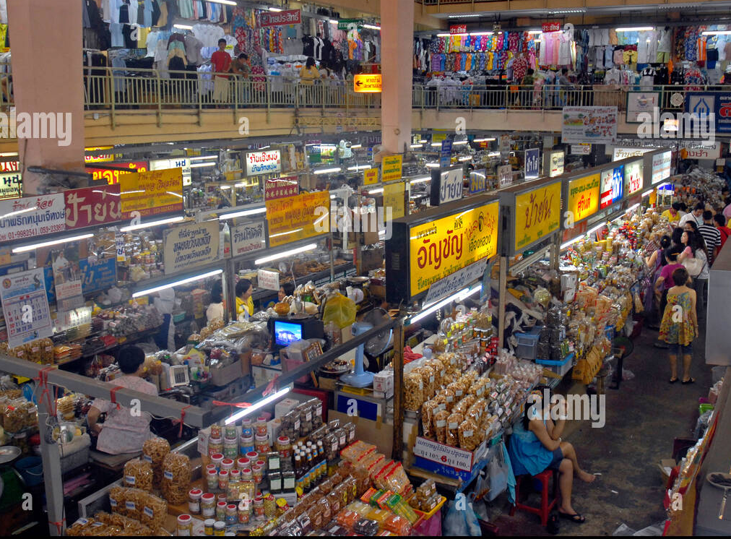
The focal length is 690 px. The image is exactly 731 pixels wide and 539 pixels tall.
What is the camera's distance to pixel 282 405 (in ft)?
19.1

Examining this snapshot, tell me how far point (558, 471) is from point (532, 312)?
1745mm

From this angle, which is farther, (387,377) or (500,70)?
(500,70)

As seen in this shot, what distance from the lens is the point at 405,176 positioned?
15.8 meters

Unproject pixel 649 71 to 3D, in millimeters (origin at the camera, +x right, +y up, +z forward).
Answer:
(9762, 6837, 23726)

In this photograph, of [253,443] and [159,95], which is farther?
[159,95]

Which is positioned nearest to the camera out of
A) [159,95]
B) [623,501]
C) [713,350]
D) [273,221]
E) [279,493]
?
[713,350]

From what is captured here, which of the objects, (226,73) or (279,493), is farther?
(226,73)

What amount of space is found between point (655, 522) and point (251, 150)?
39.4ft

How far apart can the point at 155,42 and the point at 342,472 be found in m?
13.7

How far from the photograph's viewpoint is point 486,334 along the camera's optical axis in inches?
296

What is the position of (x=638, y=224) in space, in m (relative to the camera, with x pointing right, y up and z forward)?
(5.32, 0.88, 13.50)

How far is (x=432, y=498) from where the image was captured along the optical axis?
5.50 metres

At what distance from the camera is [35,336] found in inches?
245

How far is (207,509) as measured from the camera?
4784 mm

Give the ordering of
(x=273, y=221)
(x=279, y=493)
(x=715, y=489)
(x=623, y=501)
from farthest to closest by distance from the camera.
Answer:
(x=273, y=221)
(x=623, y=501)
(x=279, y=493)
(x=715, y=489)

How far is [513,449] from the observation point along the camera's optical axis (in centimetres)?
688

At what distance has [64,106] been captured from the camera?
28.9 ft

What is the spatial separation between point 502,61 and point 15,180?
60.7 ft

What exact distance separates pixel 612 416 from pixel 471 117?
14.7 m

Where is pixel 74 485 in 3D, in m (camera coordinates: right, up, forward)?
(-2.21, -1.63, 5.21)

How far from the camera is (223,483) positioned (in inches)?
195

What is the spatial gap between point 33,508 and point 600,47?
82.2 ft
